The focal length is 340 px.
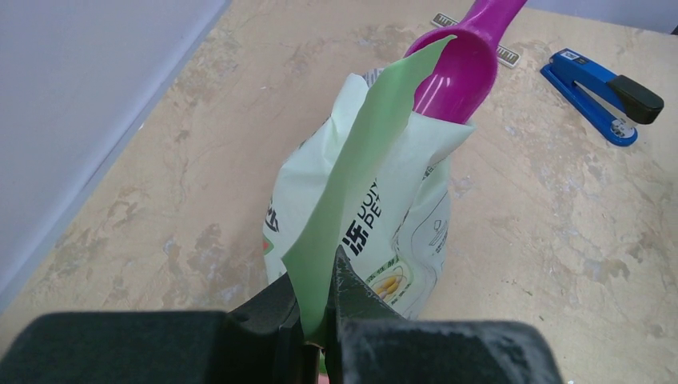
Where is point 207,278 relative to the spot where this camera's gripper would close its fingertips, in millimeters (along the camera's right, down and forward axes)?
(-151, 71, 249)

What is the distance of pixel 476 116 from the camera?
469mm

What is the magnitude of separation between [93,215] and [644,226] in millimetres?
674

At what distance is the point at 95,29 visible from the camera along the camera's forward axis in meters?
0.429

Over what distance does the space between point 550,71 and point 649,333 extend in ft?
1.132

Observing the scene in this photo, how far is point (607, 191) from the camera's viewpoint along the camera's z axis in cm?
41.4

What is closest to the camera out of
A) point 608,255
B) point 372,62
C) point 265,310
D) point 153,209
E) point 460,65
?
point 265,310

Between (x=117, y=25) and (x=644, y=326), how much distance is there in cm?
72.0

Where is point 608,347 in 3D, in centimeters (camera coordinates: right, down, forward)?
(26.9, 15.4, 34.4)

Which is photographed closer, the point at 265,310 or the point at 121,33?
the point at 265,310

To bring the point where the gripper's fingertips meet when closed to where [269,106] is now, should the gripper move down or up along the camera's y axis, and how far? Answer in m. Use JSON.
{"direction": "up", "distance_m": 0.153}

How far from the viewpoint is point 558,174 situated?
0.426m

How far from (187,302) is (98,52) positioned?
34.2 cm

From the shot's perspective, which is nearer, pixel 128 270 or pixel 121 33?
pixel 128 270

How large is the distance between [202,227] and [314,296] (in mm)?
365

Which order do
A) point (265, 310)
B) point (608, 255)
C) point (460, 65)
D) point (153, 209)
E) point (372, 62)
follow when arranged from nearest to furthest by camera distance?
point (265, 310) → point (460, 65) → point (608, 255) → point (153, 209) → point (372, 62)

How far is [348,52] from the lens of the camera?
0.532 m

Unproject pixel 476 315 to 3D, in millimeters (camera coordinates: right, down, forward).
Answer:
(141, 128, 364)

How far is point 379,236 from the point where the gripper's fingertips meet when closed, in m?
0.034

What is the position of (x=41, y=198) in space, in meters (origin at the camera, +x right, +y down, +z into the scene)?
(-0.385, 0.003, 0.432)

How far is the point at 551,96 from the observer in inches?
18.76

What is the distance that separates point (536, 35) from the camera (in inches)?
20.70

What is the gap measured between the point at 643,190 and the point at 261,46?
565 mm

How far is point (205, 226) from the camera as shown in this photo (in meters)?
0.424

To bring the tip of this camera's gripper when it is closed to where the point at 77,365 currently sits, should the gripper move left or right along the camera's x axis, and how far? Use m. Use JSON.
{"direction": "left", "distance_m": 0.016}

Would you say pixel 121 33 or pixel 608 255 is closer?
pixel 608 255

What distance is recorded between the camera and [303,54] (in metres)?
0.536
